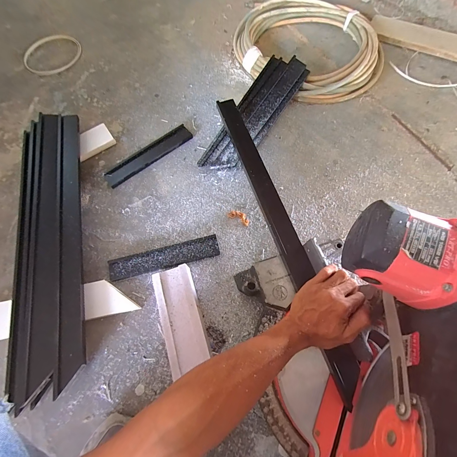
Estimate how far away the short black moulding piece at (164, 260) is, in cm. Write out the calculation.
Edge pixels: (108, 272), (218, 245)
Real size ≈ 26.1 cm
Size in the image = sqrt((218 - 108)^2 + (272 - 245)^2) = 113 px
Focal length ≈ 240 px
Depth = focal length * real size / size in the image = 240 * 26.1 / 113 = 55.4 cm
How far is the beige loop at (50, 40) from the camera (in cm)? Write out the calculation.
Edge pixels: (24, 66), (80, 44)
Real size ≈ 20.8 cm
Size in the image = sqrt((80 - 24)^2 + (66 - 44)^2) = 60 px
Depth = focal length * real size / size in the image = 240 * 20.8 / 60 = 83.2 cm
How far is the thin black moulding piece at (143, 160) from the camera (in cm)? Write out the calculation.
Edge pixels: (106, 182), (188, 130)
Real size ≈ 26.8 cm
Size in the image = sqrt((188 - 106)^2 + (182 - 130)^2) = 97 px
Depth = focal length * real size / size in the image = 240 * 26.8 / 97 = 66.3 cm
